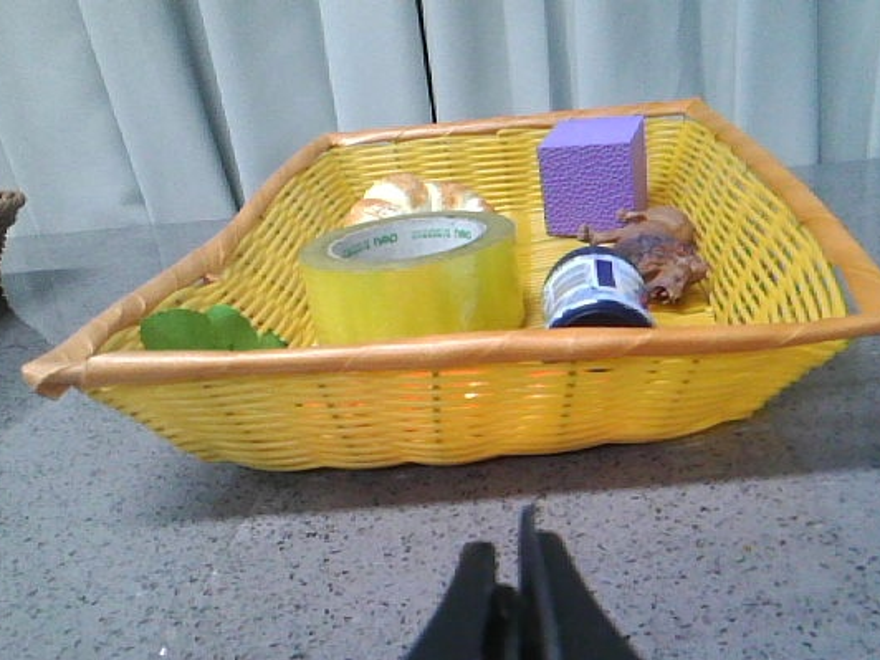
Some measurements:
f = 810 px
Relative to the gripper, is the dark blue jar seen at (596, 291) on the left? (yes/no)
no
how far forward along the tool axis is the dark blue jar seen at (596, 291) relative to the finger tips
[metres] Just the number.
0.215
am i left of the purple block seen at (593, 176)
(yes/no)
yes
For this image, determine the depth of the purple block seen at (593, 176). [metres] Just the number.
0.513
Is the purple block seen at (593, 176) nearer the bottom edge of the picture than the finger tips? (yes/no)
no
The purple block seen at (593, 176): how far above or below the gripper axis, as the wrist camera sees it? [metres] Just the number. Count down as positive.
-0.010
